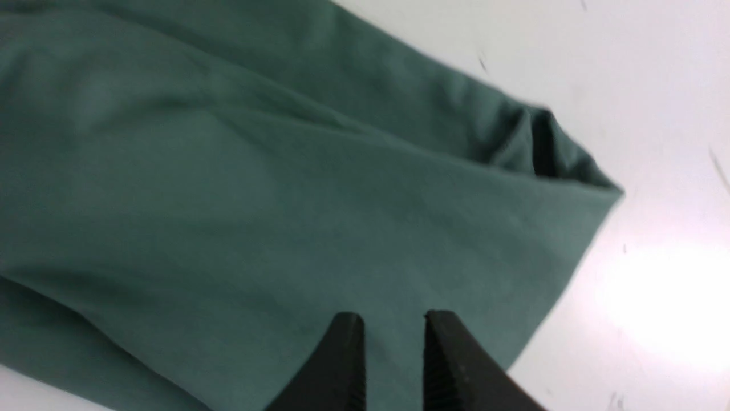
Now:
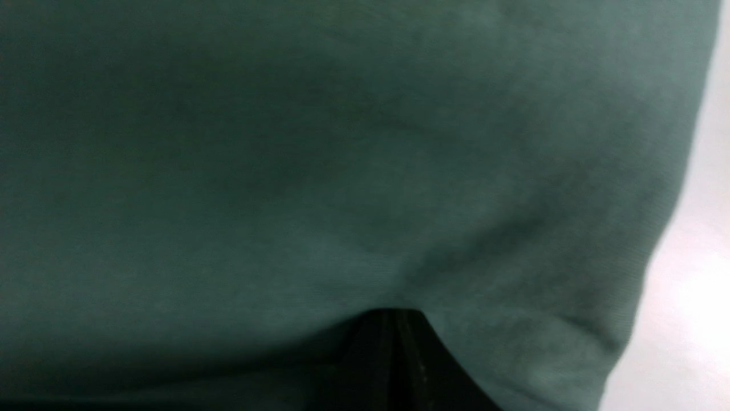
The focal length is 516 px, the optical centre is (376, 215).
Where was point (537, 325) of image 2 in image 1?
[434, 227]
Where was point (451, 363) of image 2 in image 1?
on the gripper
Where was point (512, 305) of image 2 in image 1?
[424, 216]
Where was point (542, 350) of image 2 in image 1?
[436, 239]
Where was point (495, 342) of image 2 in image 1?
[415, 232]
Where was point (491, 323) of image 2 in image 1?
[414, 223]
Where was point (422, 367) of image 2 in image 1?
on the gripper
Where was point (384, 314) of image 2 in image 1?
on the gripper
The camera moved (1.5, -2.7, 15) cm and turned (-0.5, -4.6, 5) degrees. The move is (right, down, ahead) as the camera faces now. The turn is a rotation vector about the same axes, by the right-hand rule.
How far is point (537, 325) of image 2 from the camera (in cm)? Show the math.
Same point in image 1: (434, 227)
Lens distortion: small
Without the rotation = (434, 227) rotated by (0.5, 4.6, -5) degrees = (477, 216)
Parallax in y = 216 − 325 = -109 px
Pixels from centre = 216 − 215 = 1 px
Depth = (focal length × move down − pixels from centre × move ahead) ÷ parallax = (516 × (-2.7) − 1 × 15) ÷ (-109) = (-1393.2 − 15) ÷ (-109) = -1408.2 ÷ (-109) = 12.9 cm
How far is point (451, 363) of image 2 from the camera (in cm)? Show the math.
Same point in image 1: it moves with the camera, so can't triangulate
Depth ≈ 9.1 cm
